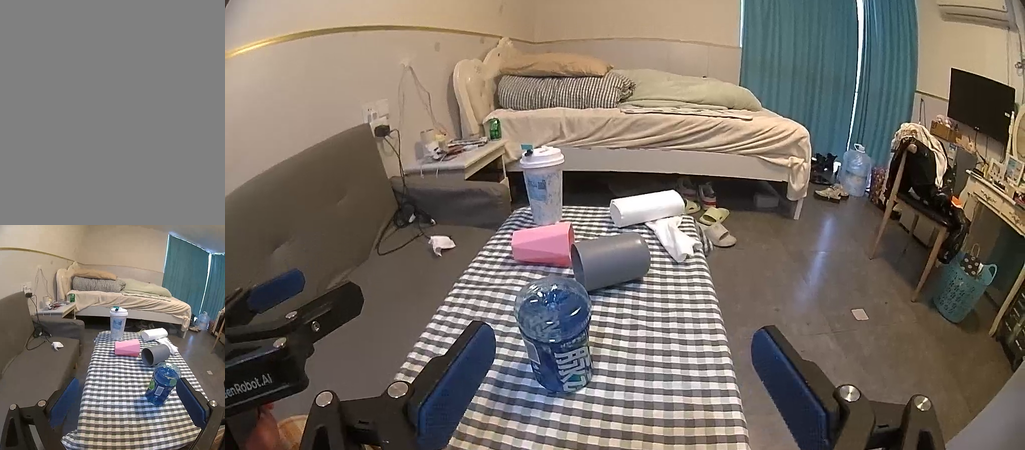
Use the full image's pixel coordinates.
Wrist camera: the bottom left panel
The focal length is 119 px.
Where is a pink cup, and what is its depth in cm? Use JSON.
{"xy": [127, 348], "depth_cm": 45.6}
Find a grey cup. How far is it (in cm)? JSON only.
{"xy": [155, 354], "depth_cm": 41.2}
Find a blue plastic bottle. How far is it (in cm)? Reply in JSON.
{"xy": [163, 382], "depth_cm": 25.5}
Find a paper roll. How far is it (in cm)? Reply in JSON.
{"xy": [154, 333], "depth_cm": 61.2}
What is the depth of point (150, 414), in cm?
26.7
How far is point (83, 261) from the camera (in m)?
2.276
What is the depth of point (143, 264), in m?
2.581
